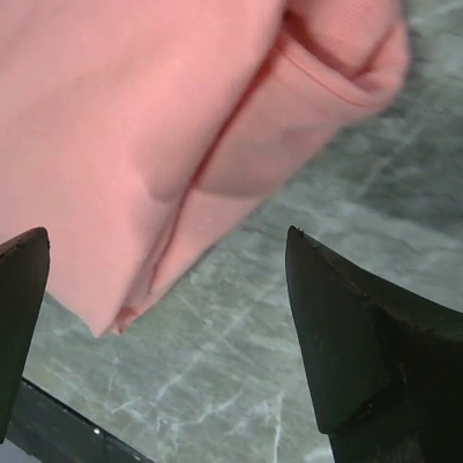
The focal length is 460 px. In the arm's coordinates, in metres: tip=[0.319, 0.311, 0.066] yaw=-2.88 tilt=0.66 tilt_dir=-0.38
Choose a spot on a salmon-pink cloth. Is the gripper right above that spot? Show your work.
Salmon-pink cloth: at (109, 76)
Going straight down, the gripper lands at: (213, 197)
Offset right in the picture ≈ -0.041 m
Offset up in the picture ≈ 0.042 m
Picture right, in the arm's axes = (cos(yaw), sin(yaw)) = (cos(-2.88), sin(-2.88)) = (-0.966, -0.259)
Picture up, in the arm's axes = (-sin(yaw), cos(yaw)) = (0.259, -0.966)
Move = offset right × picture right + offset up × picture up = -0.041 × (-0.966, -0.259) + 0.042 × (0.259, -0.966) = (0.050, -0.030) m
Target = tip + move = (0.319, 0.311) + (0.050, -0.030) = (0.369, 0.281) m
Length of the move = √(0.050² + (-0.030)²) = 0.058 m
Lined up (within 0.02 m)? 0.058 ≥ 0.02, so no
